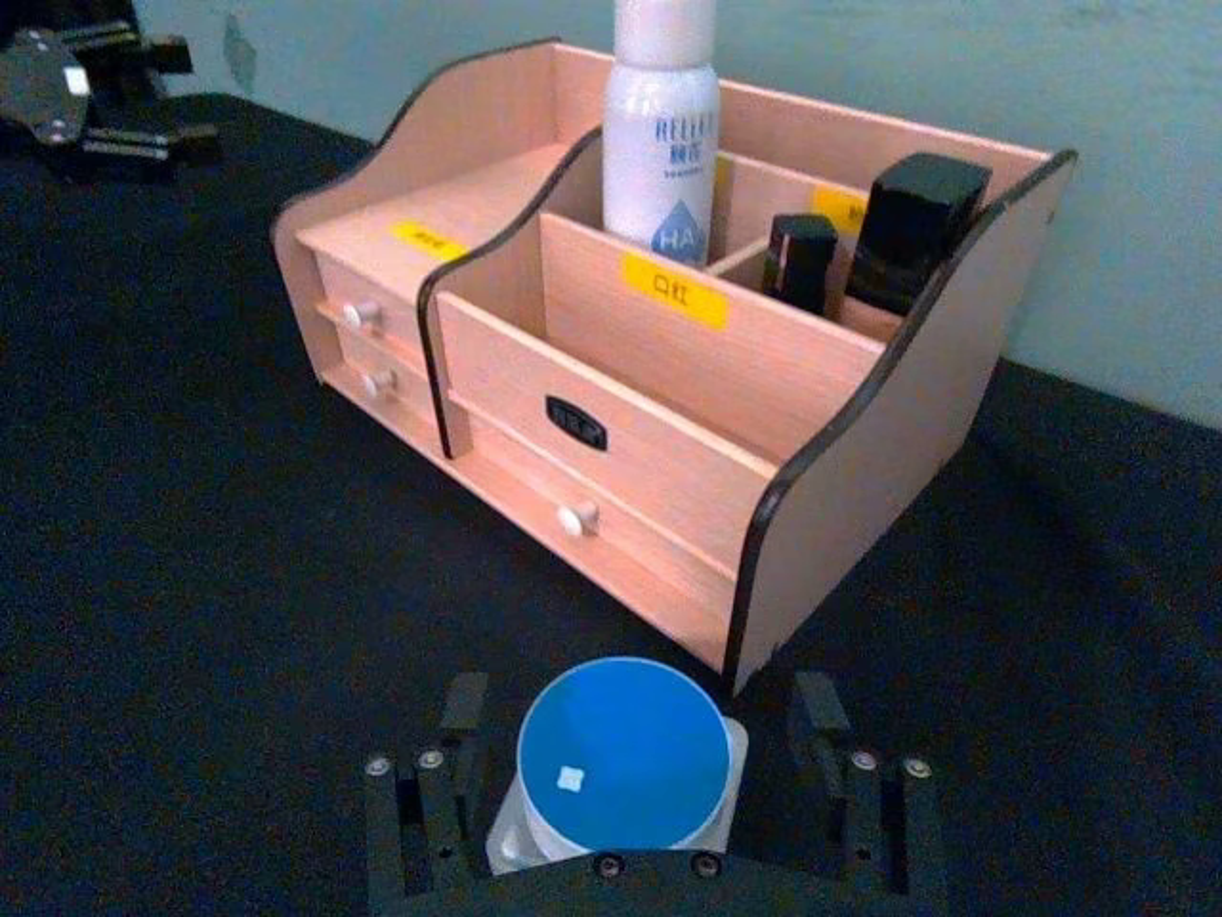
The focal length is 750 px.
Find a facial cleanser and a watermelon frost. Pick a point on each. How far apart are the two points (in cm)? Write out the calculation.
Facial cleanser: pixel (663, 161), depth ≈ 27.6 cm
Watermelon frost: pixel (621, 767), depth ≈ 18.5 cm
Difference across the image ≈ 18.6 cm
Depth difference = 27.6 - 18.5 = 9.1 cm
Total distance = √(difference across the image² + depth difference²) = √(18.6² + 9.1²) = 20.7 cm
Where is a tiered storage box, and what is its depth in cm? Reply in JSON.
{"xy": [631, 402], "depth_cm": 23.9}
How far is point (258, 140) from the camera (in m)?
0.711
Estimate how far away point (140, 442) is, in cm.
36.8
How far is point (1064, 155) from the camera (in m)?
0.270
